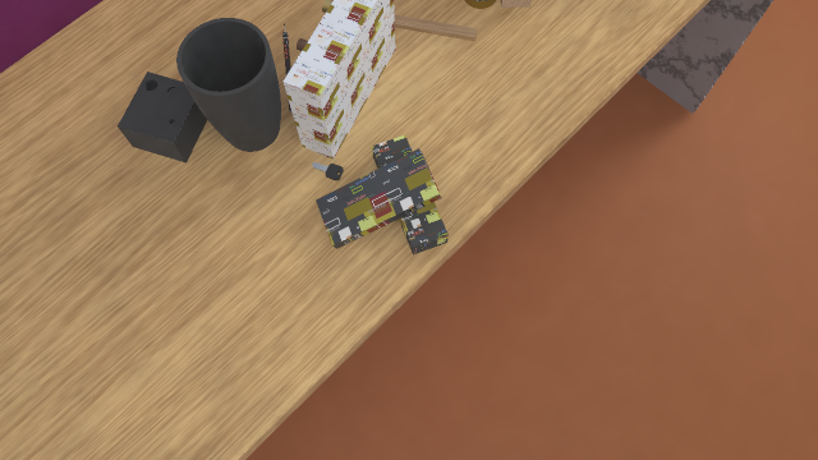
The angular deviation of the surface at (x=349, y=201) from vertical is 72 deg.
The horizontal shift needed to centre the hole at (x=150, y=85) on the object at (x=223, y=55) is 4.7 in.
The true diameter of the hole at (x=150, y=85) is 0.6 in.
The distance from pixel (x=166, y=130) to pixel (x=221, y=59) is 4.2 in.
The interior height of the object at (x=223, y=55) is 5.9 in.
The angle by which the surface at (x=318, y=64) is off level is 0 deg.
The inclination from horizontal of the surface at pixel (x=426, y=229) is 0 deg.
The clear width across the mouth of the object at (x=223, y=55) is 3.5 in.
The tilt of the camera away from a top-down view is 22 deg.
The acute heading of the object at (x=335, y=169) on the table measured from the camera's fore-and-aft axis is 68 deg.
